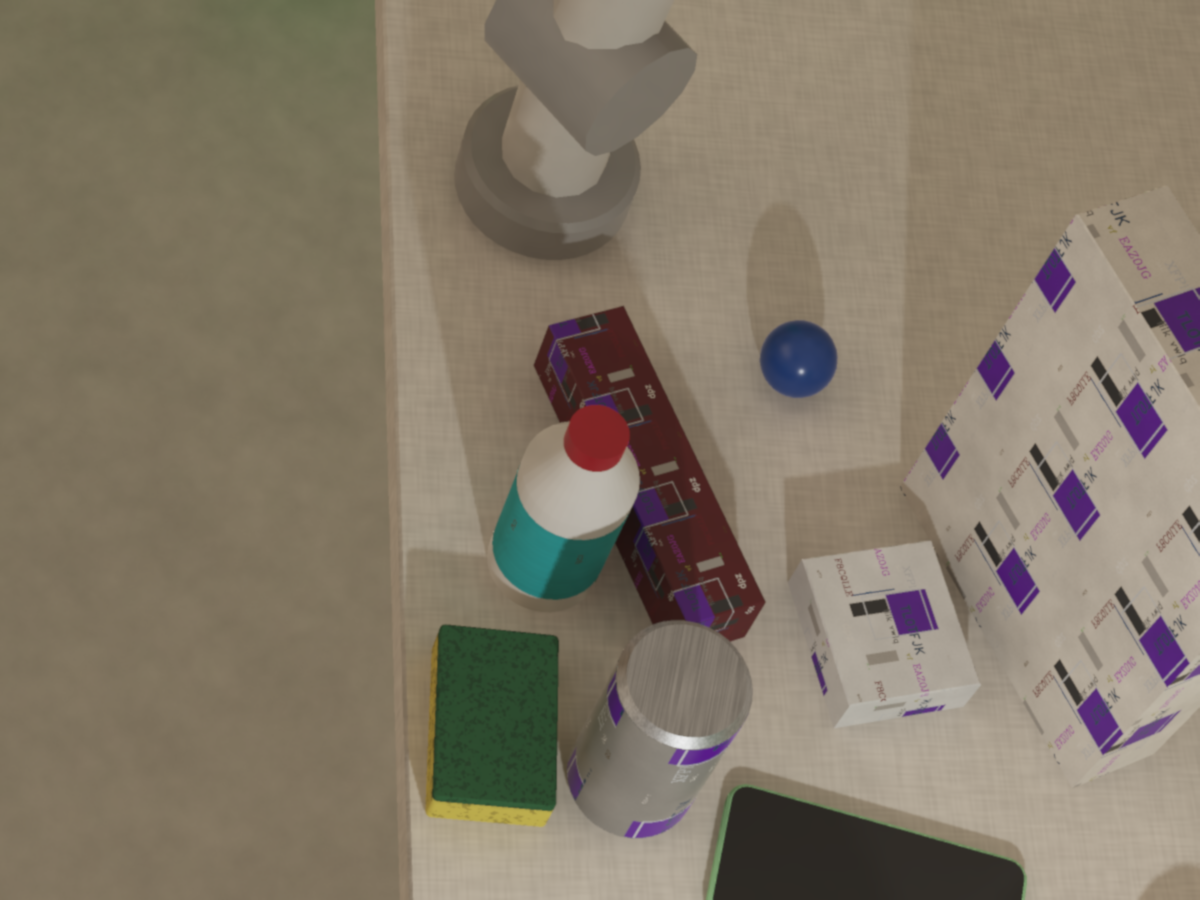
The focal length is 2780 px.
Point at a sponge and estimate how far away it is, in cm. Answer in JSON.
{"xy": [493, 726], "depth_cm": 137.3}
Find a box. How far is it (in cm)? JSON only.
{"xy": [883, 633], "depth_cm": 144.4}
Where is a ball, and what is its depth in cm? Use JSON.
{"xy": [798, 359], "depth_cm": 150.5}
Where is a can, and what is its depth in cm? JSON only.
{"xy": [659, 728], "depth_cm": 128.7}
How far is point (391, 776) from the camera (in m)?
2.208
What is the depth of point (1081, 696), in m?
1.420
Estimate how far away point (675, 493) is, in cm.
144.2
